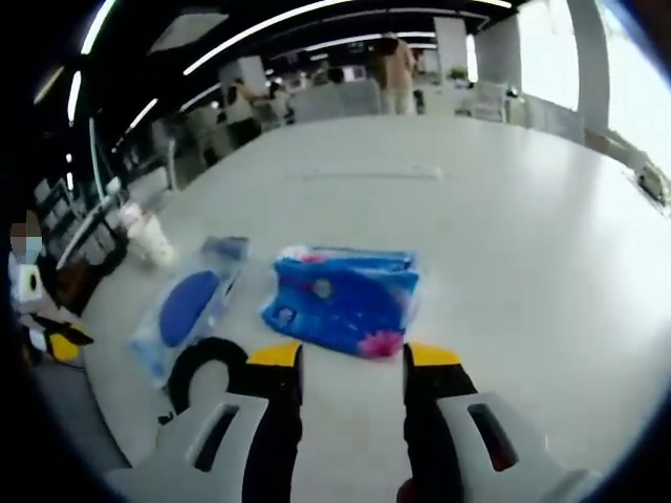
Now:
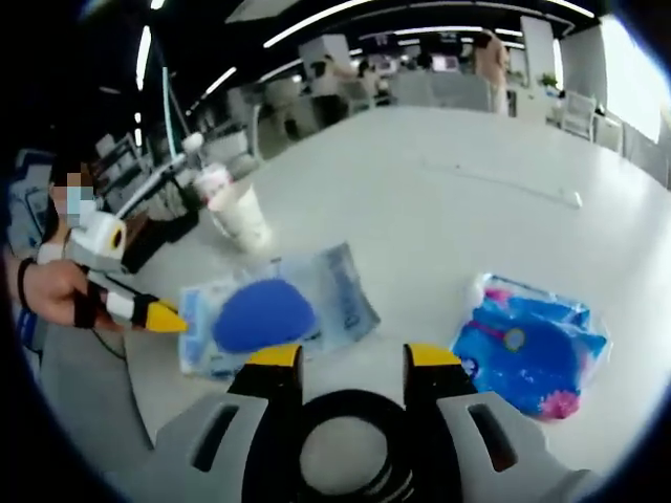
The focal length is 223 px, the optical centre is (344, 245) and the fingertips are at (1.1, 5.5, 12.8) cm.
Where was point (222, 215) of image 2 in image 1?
[138, 242]
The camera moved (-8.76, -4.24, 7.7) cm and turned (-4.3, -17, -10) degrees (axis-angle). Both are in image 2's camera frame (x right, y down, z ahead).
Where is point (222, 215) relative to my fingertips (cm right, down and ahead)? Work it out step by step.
Same point in image 1: (138, 242)
Lens distortion: too large to triangulate
Depth ≈ 23.4 cm
Right of the camera ≈ -14.4 cm
Down from the camera ≈ -3.6 cm
Offset = (right, down, depth) - fingertips = (-14.4, -3.6, 23.4) - (1.1, 5.5, 12.8) = (-15.5, -9.1, 10.6) cm
Between the fingers? no
